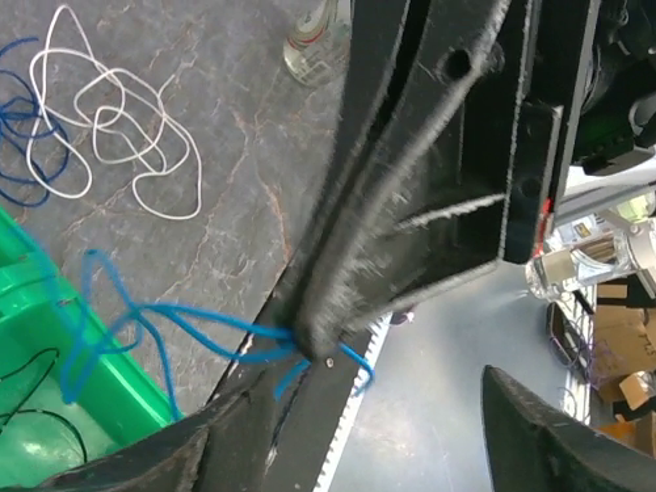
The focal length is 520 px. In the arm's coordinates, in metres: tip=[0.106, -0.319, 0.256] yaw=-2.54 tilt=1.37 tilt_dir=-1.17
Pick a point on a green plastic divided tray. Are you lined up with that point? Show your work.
Green plastic divided tray: at (12, 341)
Where the gripper would land, going straight down: (90, 463)
Offset right in the image: about -0.057 m
Offset up in the image: about 0.062 m
Image right, in the arm's axes = (cos(yaw), sin(yaw)) = (cos(-2.54), sin(-2.54)) = (-0.824, -0.566)
Image up, in the arm's axes = (-sin(yaw), cos(yaw)) = (0.566, -0.824)
Move = offset right * image right + offset up * image up = -0.057 * (-0.824, -0.566) + 0.062 * (0.566, -0.824) = (0.082, -0.019) m
Goal = tip + move = (0.106, -0.319) + (0.082, -0.019) = (0.188, -0.338) m
Distance to move = sqrt(0.082^2 + (-0.019)^2) = 0.084 m
Lined up (within 0.02 m)? 0.084 >= 0.02, so no
